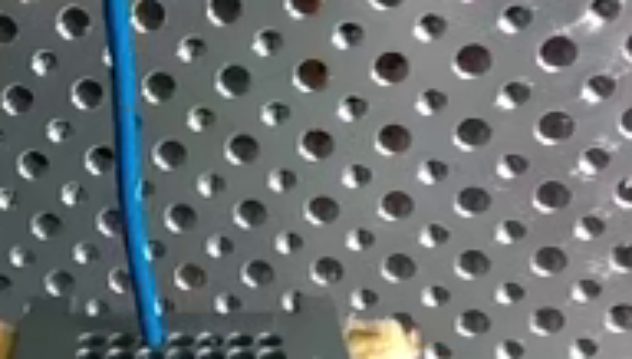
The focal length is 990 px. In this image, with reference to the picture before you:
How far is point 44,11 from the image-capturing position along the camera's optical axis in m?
0.252

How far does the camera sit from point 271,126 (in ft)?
0.875

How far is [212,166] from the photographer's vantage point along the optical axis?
272mm

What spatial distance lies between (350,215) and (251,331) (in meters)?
0.159

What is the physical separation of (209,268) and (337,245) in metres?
0.038

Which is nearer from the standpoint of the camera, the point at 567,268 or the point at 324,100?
the point at 324,100

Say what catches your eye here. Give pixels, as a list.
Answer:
- cable (116, 37)

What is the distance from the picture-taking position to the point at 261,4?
252 millimetres

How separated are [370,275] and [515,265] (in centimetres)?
3.9

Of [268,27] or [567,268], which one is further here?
[567,268]

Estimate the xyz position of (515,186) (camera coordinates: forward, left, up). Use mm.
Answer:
(275, -52, -2)

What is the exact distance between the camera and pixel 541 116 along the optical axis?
266mm

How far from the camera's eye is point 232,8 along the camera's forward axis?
0.839 ft

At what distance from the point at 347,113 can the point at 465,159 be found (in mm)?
34

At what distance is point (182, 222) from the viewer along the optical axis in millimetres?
284

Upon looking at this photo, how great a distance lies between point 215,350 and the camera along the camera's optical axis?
117 mm

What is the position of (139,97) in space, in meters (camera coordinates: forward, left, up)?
(0.263, 0.047, 0.022)
